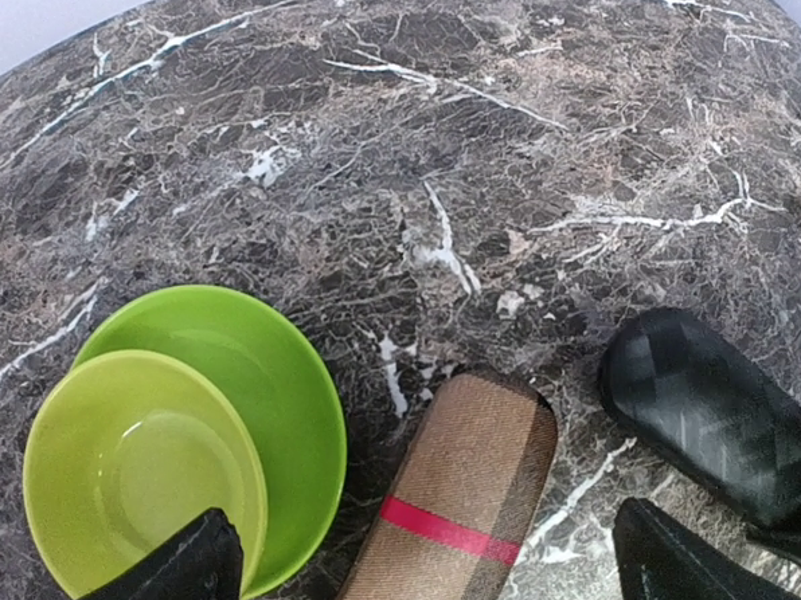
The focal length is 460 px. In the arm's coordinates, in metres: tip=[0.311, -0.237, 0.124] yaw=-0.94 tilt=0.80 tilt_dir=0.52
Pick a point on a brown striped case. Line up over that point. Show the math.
Brown striped case: pixel (446, 537)
Spot straight below the gripper: (407, 507)
Offset right in the picture ≈ 0.015 m
Offset up in the picture ≈ -0.012 m
Picture right, in the arm's axes = (cos(yaw), sin(yaw)) = (cos(-0.94), sin(-0.94)) = (0.590, -0.808)
Picture up, in the arm's axes = (-sin(yaw), cos(yaw)) = (0.808, 0.590)
Move = offset right × picture right + offset up × picture up = 0.015 × (0.590, -0.808) + (-0.012) × (0.808, 0.590) = (-0.001, -0.019) m
Target = tip + move = (0.311, -0.237) + (-0.001, -0.019) = (0.310, -0.256) m
Length of the move = √((-0.001)² + (-0.019)²) = 0.019 m
Lined up already (within 0.02 m)? 0.019 < 0.02, so yes
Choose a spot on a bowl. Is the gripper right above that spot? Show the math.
Bowl: pixel (225, 333)
Spot straight below the gripper: (407, 507)
Offset right in the picture ≈ -0.086 m
Offset up in the picture ≈ 0.076 m
Picture right, in the arm's axes = (cos(yaw), sin(yaw)) = (cos(-0.94), sin(-0.94)) = (0.590, -0.808)
Picture up, in the arm's axes = (-sin(yaw), cos(yaw)) = (0.808, 0.590)
Move = offset right × picture right + offset up × picture up = -0.086 × (0.590, -0.808) + 0.076 × (0.808, 0.590) = (0.011, 0.114) m
Target = tip + move = (0.311, -0.237) + (0.011, 0.114) = (0.322, -0.123) m
Length of the move = √(0.011² + 0.114²) = 0.115 m
Lined up (within 0.02 m)? 0.115 ≥ 0.02, so no
